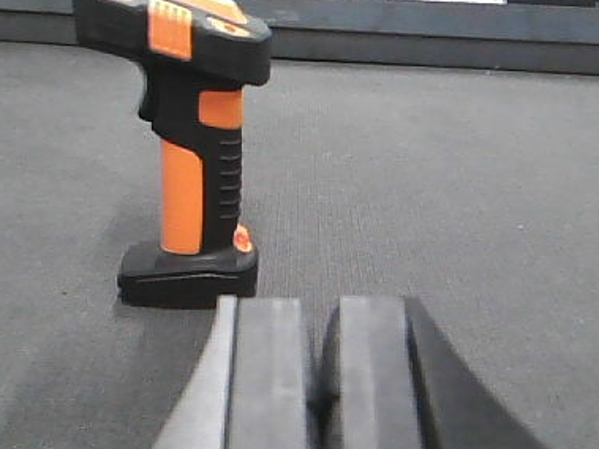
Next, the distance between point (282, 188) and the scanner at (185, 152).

19.4 cm.

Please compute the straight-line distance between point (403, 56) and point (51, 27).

45.0 cm.

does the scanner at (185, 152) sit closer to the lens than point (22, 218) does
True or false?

True.

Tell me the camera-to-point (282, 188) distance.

60.6 cm.

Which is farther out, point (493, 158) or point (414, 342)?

Point (493, 158).

